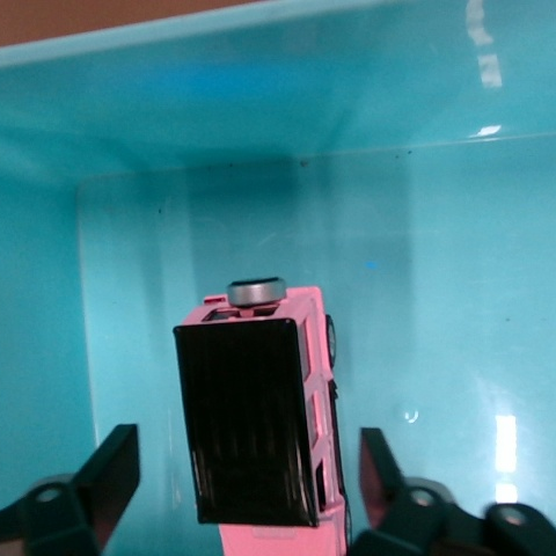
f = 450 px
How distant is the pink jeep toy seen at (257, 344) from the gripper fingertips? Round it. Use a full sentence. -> The Euclidean distance from the gripper fingertips to the pink jeep toy seen at (257, 344) is 2 in.
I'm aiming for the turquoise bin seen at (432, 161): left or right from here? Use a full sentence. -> With respect to the fingers, the turquoise bin seen at (432, 161) is located on the right.
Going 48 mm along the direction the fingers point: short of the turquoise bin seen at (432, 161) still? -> No
